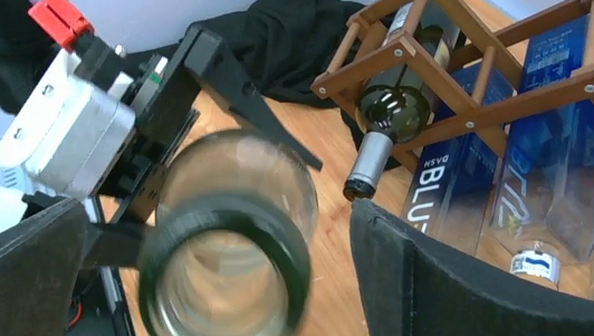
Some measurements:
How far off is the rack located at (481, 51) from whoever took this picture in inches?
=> It's about 22.1 inches away.
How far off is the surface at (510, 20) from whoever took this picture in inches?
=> It's about 32.3 inches away.
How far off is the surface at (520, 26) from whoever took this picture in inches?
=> It's about 20.4 inches away.
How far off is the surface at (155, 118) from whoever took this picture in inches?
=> It's about 8.9 inches away.
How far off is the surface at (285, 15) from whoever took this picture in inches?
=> It's about 29.0 inches away.
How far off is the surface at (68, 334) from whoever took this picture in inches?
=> It's about 21.0 inches away.
